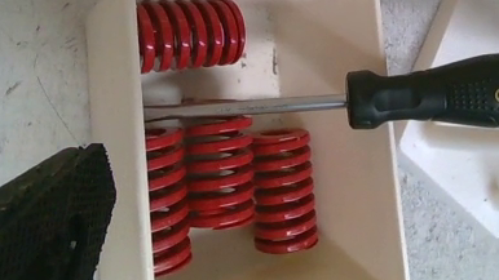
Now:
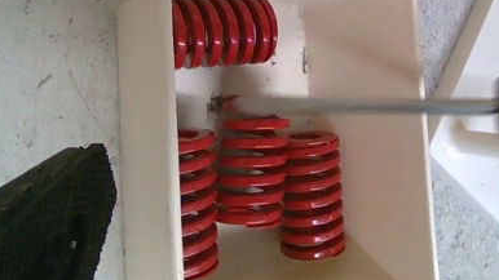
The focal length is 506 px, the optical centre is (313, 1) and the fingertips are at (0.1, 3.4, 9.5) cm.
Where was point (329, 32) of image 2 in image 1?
[296, 33]
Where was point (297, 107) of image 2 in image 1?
[268, 107]
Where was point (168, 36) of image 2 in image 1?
[133, 38]
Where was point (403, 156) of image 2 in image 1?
[372, 152]
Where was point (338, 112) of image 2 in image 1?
[307, 111]
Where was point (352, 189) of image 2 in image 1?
[323, 184]
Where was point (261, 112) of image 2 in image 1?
[231, 112]
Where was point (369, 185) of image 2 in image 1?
[339, 180]
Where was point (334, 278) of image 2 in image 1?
[308, 273]
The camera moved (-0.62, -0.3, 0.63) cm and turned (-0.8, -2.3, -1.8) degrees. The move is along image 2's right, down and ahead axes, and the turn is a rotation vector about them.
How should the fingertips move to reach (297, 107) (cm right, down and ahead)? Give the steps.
Same point in image 1: (268, 107)
Lens distortion: small
Corrected for the turn = (268, 107) rotated by (0.8, 2.3, 1.8) degrees = (285, 98)
Shift in x = 285 - 297 = -12 px
Pixels from centre = 285 - 313 = -28 px
Depth = (focal length · move right - pixels from centre · move ahead) / shift = (506 · (-0.62) - (-28) · 0.63) / (-12) = (-313.72 - (-17.64)) / (-12) = -296.08 / (-12) = 24.7 cm
Right of the camera = (x - centre x) · depth / focal length = (297 - 313) · 24.7 / 506 = -0.8 cm
Down from the camera = (y - centre y) · depth / focal length = (107 - 1) · 24.7 / 506 = 5.2 cm
From the fingertips = (right, down, depth) - fingertips = (-0.8, 5.2, 24.7) - (0.1, 3.4, 9.5) = (-0.9, 1.8, 15.2) cm
Would closing now pinch that exact spot? no
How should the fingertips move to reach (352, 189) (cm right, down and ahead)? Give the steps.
Same point in image 1: (323, 184)
Lens distortion: small
Corrected for the turn = (323, 184) rotated by (0.8, 2.3, 1.8) degrees = (338, 177)
Shift in x = 338 - 352 = -14 px
Pixels from centre = 338 - 313 = 25 px
Depth = (focal length · move right - pixels from centre · move ahead) / shift = (506 · (-0.62) - 25 · 0.63) / (-14) = (-313.72 - 15.75) / (-14) = -329.47 / (-14) = 23.5 cm
Right of the camera = (x - centre x) · depth / focal length = (352 - 313) · 23.5 / 506 = 1.8 cm
Down from the camera = (y - centre y) · depth / focal length = (189 - 1) · 23.5 / 506 = 8.7 cm
From the fingertips = (right, down, depth) - fingertips = (1.8, 8.7, 23.5) - (0.1, 3.4, 9.5) = (1.7, 5.3, 14.0) cm
Would closing now pinch that exact spot? no
